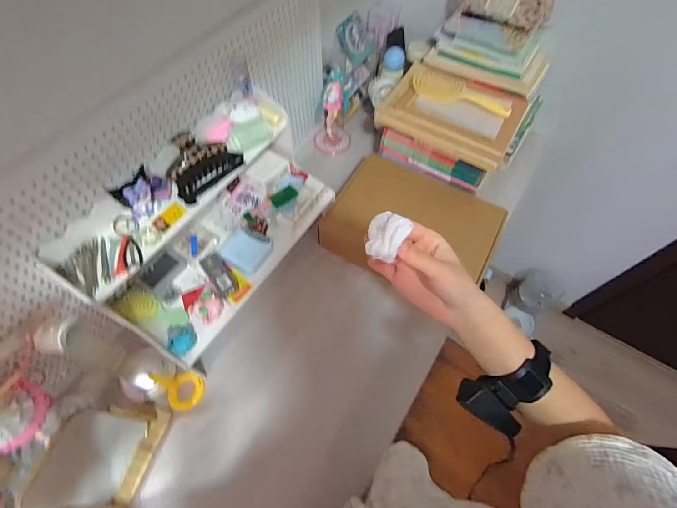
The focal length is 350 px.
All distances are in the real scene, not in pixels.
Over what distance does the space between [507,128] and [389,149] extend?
0.865 feet

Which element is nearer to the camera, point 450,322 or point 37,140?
point 450,322

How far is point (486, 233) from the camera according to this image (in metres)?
0.787

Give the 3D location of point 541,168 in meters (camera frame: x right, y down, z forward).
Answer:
(0.826, -0.347, 1.443)

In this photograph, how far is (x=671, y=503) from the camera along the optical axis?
0.261 metres

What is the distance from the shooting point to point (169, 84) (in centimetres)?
56.1

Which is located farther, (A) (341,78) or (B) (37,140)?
(A) (341,78)

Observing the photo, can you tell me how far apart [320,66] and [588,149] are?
1064 millimetres

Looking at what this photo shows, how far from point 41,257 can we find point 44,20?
1.009ft

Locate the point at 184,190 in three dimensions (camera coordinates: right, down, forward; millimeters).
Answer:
(-266, -109, 611)

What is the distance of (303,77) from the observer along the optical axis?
850 millimetres

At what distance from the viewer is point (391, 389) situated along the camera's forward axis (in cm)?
77.2

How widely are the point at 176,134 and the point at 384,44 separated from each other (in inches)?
27.60

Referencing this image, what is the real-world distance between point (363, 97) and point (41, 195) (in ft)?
2.783

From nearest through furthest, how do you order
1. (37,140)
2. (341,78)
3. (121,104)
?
(37,140)
(121,104)
(341,78)

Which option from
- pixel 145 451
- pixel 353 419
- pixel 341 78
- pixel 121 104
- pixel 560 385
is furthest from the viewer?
pixel 341 78

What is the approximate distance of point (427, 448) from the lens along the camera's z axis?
93.1 centimetres

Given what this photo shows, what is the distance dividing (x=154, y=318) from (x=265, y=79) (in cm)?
52.2

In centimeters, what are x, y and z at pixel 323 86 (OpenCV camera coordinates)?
(-3.9, -43.0, 91.3)

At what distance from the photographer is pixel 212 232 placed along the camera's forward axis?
73.7 centimetres

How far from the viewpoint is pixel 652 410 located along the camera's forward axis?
4.198 feet

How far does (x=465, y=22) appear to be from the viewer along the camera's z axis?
2.784 ft
